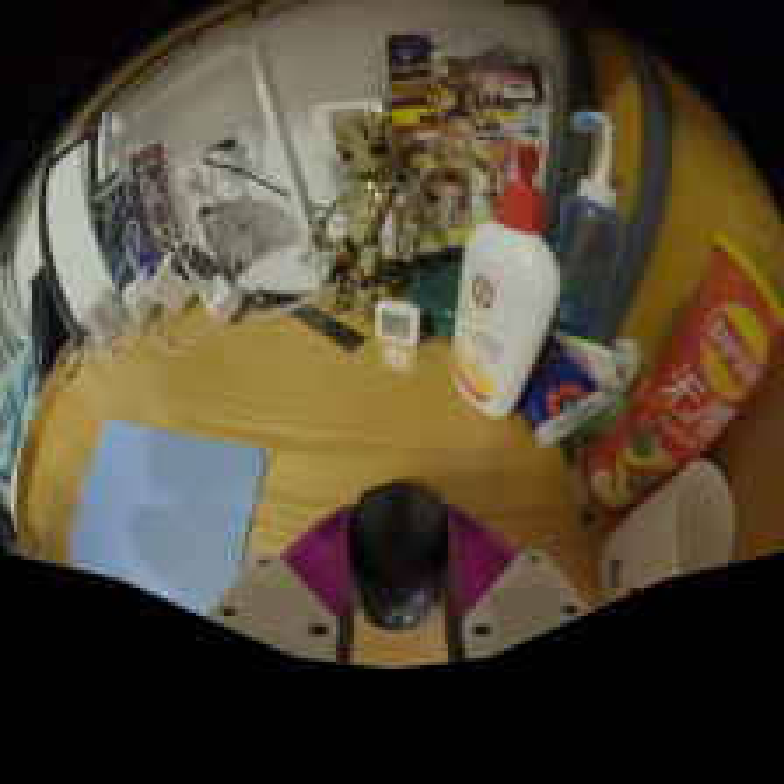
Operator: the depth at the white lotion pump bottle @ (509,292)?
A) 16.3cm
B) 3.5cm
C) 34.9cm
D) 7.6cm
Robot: A
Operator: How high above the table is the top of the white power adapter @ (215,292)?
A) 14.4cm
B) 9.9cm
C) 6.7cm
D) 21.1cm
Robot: B
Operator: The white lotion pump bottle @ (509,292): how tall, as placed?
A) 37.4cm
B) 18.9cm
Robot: B
